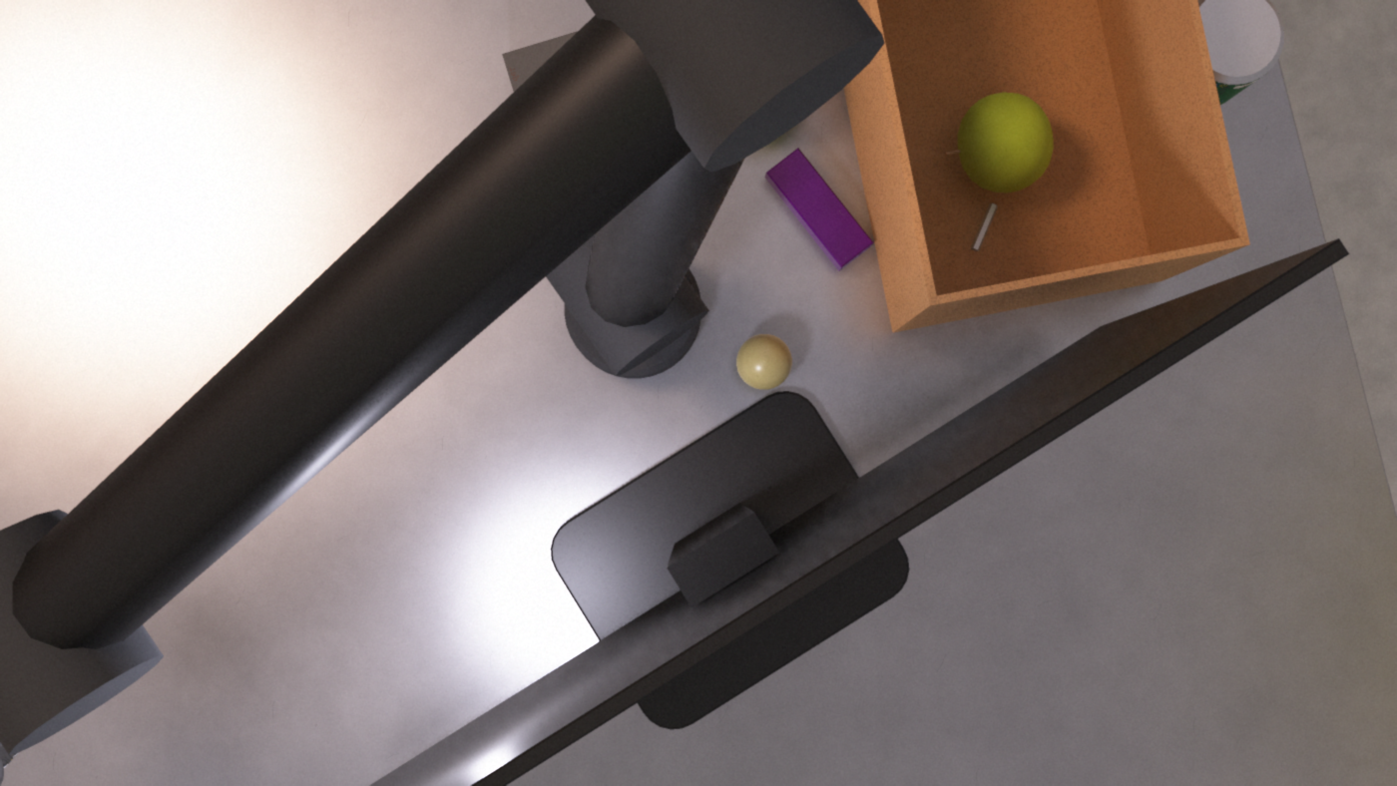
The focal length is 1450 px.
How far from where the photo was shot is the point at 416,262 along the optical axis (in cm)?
51.8

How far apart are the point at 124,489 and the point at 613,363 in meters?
0.389

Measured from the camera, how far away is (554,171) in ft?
1.621

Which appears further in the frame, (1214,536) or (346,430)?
(1214,536)

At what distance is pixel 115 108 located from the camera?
106.7cm

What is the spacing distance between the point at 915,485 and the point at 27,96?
2.461 ft

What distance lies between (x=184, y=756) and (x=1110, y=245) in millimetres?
762

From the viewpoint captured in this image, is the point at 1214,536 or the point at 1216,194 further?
the point at 1214,536

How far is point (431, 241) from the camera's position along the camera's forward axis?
51.4cm

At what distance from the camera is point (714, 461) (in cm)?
104.3

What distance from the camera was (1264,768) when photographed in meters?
1.041

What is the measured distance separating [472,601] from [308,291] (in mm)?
532

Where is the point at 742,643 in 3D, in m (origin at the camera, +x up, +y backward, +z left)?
(-0.179, -1.035, -0.032)

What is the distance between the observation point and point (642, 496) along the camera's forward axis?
1.041 meters

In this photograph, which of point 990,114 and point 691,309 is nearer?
point 691,309

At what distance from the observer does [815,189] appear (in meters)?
1.044

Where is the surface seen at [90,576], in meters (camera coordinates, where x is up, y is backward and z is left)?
(-0.075, -0.599, 0.250)
